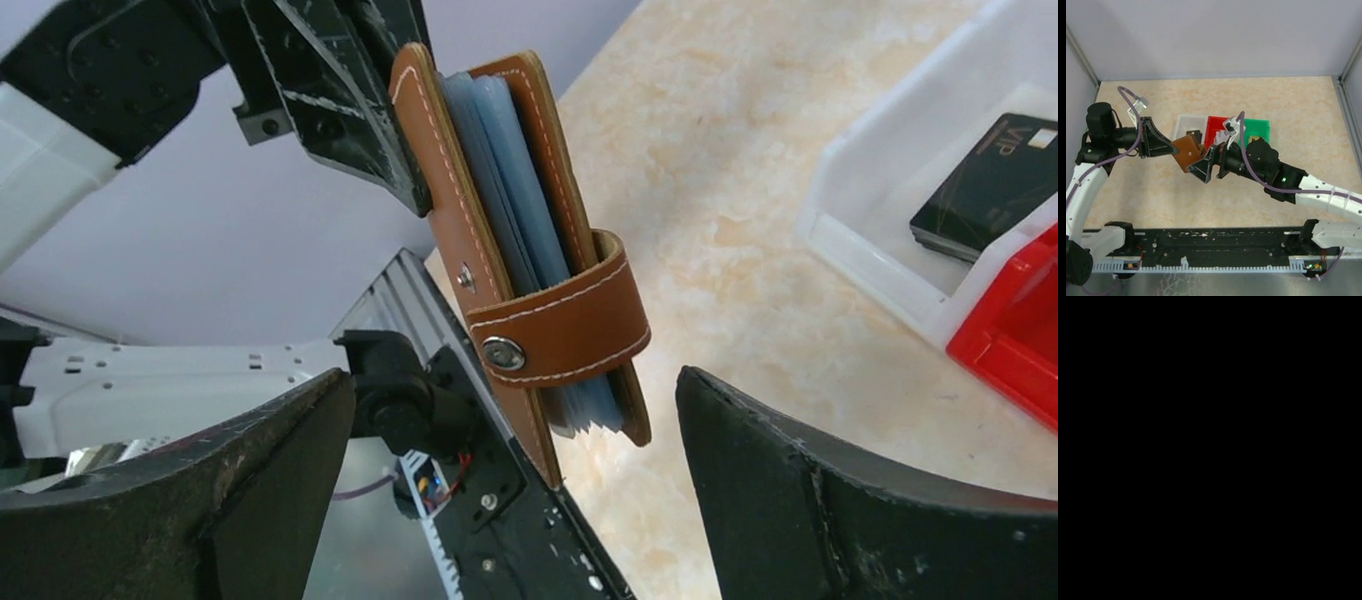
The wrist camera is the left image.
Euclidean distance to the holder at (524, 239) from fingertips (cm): 4.6
